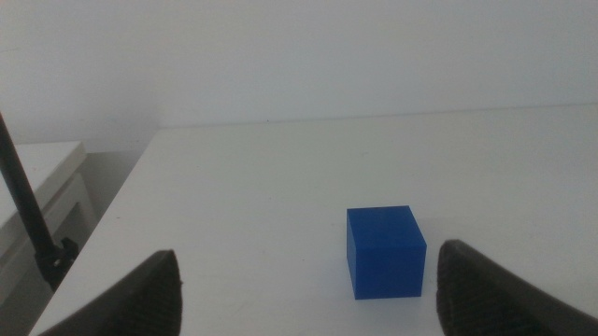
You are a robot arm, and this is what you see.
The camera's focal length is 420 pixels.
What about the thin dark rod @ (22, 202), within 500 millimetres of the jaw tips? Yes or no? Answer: yes
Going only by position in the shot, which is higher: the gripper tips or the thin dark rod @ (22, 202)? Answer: the thin dark rod @ (22, 202)
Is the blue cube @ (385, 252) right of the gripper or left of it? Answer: right
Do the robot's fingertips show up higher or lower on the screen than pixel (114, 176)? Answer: lower
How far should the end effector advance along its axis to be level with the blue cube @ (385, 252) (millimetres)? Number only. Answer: 154
